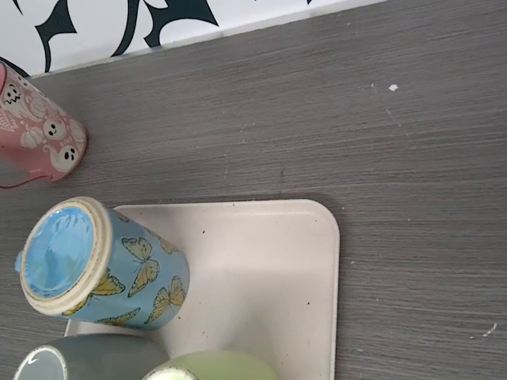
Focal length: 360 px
From one end to the other, the pale blue butterfly-printed ceramic mug at (98, 269) is roughly 135 mm.
Seen from the camera, the pink ghost-patterned ceramic mug at (2, 114) lies at a depth of 372 mm.
